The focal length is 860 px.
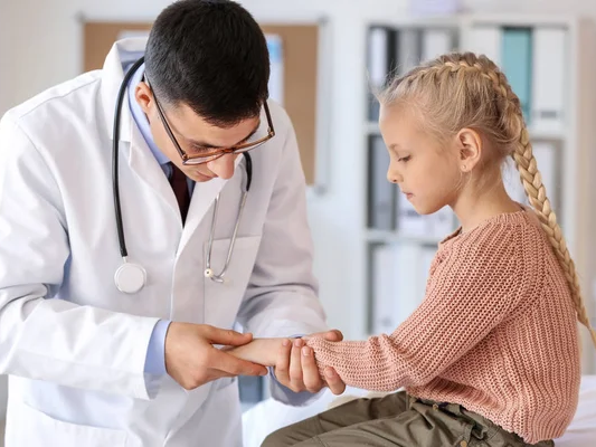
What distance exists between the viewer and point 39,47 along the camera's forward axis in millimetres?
3760

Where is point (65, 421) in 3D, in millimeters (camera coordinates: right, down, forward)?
(-391, 333, 1449)

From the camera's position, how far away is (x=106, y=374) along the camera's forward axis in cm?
136

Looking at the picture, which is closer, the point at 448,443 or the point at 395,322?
the point at 448,443

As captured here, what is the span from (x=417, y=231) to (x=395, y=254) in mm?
138

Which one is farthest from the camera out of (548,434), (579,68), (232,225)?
(579,68)

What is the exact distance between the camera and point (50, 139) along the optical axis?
143 cm

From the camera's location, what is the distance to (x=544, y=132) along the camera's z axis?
3339mm

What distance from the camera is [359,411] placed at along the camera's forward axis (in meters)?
1.52

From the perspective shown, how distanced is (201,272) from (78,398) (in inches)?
11.9

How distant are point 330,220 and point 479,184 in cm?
237

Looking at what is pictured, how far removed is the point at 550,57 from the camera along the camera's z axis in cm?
330

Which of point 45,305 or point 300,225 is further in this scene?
point 300,225

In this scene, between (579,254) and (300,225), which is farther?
(579,254)

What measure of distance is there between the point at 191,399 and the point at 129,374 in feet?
0.63

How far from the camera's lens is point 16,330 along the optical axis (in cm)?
136

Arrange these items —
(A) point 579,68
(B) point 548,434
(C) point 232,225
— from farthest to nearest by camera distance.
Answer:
(A) point 579,68 > (C) point 232,225 > (B) point 548,434

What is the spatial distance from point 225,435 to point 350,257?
223 cm

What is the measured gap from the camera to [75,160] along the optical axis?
1.45 m

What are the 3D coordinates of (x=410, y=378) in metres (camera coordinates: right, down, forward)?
(0.17, 0.23, 1.31)

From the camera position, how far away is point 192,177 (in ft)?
4.65

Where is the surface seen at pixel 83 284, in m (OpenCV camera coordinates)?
(-0.36, 0.10, 1.46)

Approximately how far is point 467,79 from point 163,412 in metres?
0.76
